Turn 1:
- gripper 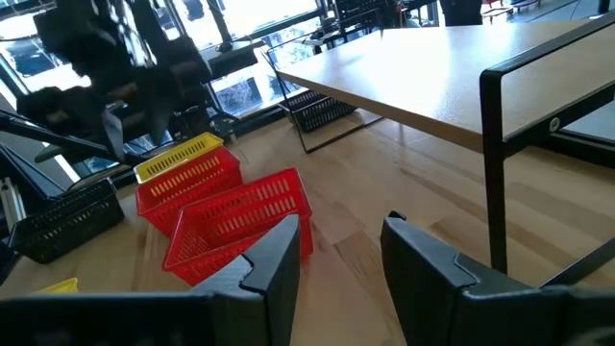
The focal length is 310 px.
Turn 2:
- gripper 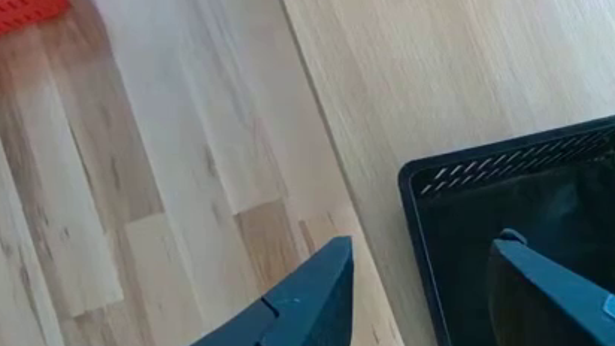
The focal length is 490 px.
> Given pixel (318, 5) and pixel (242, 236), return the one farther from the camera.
Pixel (242, 236).
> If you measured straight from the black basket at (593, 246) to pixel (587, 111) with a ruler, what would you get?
I get 0.077 m.
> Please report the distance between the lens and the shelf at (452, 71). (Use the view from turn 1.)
The shelf at (452, 71) sits about 0.256 m away.
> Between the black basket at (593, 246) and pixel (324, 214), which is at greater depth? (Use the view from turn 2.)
That would be pixel (324, 214).
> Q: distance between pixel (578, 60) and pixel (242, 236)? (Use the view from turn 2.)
Approximately 0.261 m.
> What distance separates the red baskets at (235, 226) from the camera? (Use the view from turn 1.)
Approximately 0.402 m.
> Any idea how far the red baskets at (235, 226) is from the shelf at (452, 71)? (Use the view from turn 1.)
0.301 m or so.
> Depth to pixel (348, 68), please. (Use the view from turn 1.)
It's 0.373 m away.
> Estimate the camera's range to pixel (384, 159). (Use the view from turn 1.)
Approximately 0.464 m.
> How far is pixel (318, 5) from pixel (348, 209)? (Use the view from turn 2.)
Somewhere around 0.181 m.
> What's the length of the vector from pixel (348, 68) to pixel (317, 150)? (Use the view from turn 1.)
About 0.207 m apart.
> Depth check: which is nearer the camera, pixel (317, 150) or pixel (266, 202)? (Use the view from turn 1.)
Pixel (266, 202) is the nearer one.
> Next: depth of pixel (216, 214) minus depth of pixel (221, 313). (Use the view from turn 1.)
Pixel (216, 214) is 0.354 m farther back.
